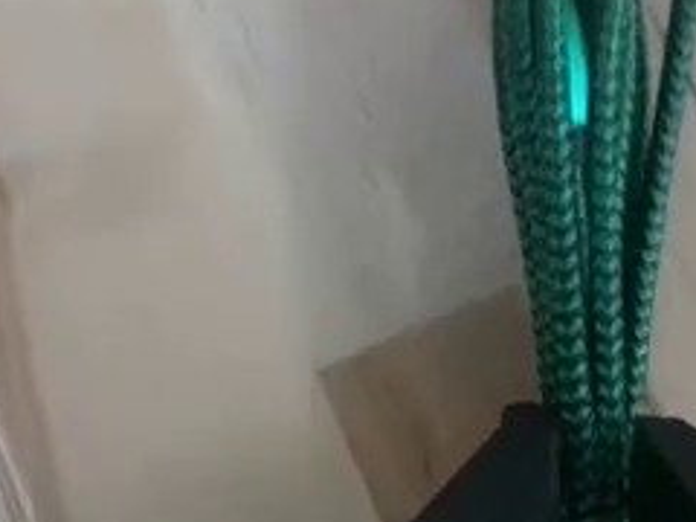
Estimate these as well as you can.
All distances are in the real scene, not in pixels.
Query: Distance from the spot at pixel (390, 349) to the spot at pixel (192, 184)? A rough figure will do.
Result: 35 millimetres.
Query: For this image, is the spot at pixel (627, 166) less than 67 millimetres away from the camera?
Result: Nope.
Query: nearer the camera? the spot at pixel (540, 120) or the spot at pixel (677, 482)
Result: The spot at pixel (677, 482).
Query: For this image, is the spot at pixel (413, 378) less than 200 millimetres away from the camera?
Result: Yep.
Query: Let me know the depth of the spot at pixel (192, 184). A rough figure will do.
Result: 133 millimetres.
